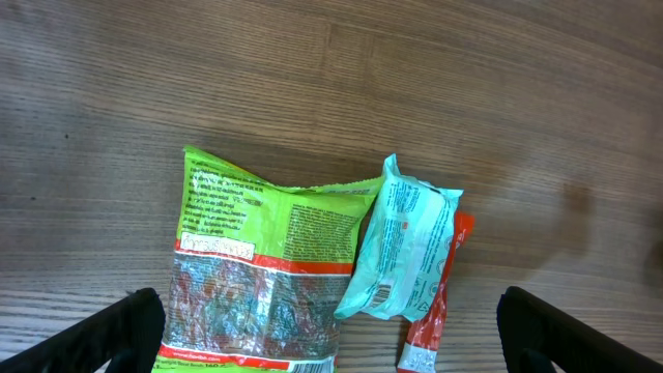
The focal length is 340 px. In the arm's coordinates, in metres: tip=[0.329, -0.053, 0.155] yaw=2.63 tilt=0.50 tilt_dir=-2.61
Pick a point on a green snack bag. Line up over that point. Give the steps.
Green snack bag: pixel (265, 244)
Going straight down, the gripper lands at: (277, 229)
Offset right in the picture ~ -0.007 m
Offset up in the picture ~ -0.010 m
Picture right, in the arm's axes = (cos(yaw), sin(yaw)) = (cos(2.63), sin(2.63)) = (-0.872, 0.490)
Picture up, in the arm's axes = (-sin(yaw), cos(yaw)) = (-0.490, -0.872)
Move = offset right * picture right + offset up * picture up = -0.007 * (-0.872, 0.490) + (-0.010) * (-0.490, -0.872) = (0.011, 0.005) m
Target = tip + move = (0.329, -0.053) + (0.011, 0.005) = (0.340, -0.048) m
Distance to move = sqrt(0.011**2 + 0.005**2) = 0.012 m
Already lined up (within 0.02 m)? 0.012 < 0.02, so yes
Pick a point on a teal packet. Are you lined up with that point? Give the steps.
Teal packet: pixel (392, 289)
Going straight down, the gripper lands at: (277, 229)
Offset right in the picture ~ 0.083 m
Offset up in the picture ~ -0.046 m
Picture right, in the arm's axes = (cos(yaw), sin(yaw)) = (cos(2.63), sin(2.63)) = (-0.872, 0.490)
Picture up, in the arm's axes = (-sin(yaw), cos(yaw)) = (-0.490, -0.872)
Move = offset right * picture right + offset up * picture up = 0.083 * (-0.872, 0.490) + (-0.046) * (-0.490, -0.872) = (-0.050, 0.081) m
Target = tip + move = (0.329, -0.053) + (-0.050, 0.081) = (0.279, 0.028) m
Distance to move = sqrt((-0.050)**2 + 0.081**2) = 0.095 m
Lined up (within 0.02 m)? 0.095 >= 0.02, so no
